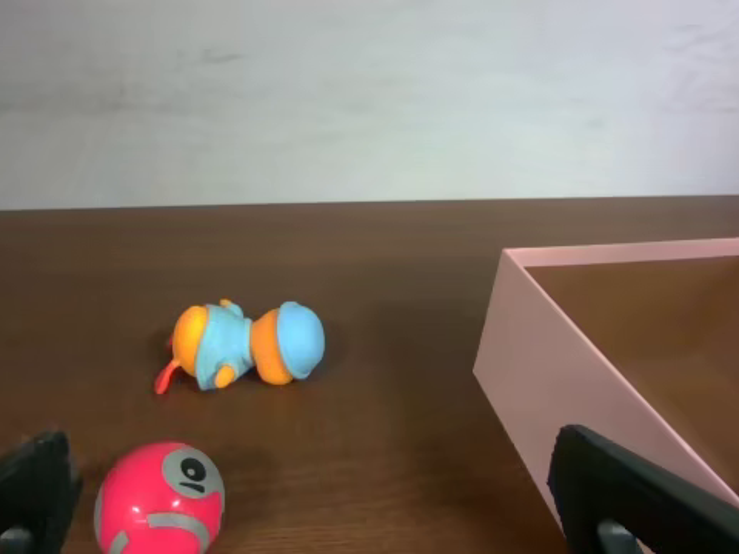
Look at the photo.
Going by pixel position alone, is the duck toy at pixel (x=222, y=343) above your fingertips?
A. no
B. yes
B
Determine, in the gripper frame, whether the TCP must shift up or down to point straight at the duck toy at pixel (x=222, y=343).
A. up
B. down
B
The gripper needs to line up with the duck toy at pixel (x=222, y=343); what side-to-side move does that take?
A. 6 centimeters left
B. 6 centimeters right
A
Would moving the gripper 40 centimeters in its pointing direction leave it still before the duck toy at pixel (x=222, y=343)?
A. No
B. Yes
A
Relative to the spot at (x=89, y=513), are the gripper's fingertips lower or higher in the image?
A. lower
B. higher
B
